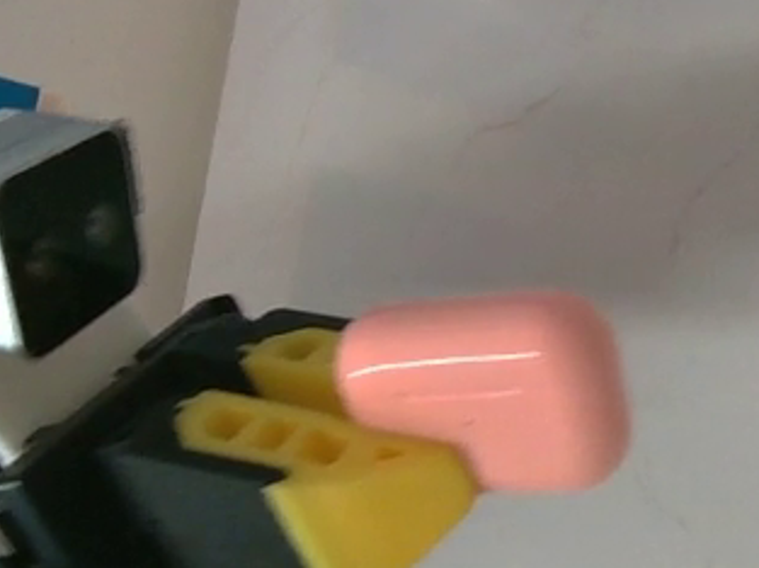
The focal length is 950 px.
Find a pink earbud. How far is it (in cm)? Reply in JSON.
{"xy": [512, 379], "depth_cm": 18.1}
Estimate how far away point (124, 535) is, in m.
0.206
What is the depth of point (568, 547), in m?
0.361
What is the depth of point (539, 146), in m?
0.423
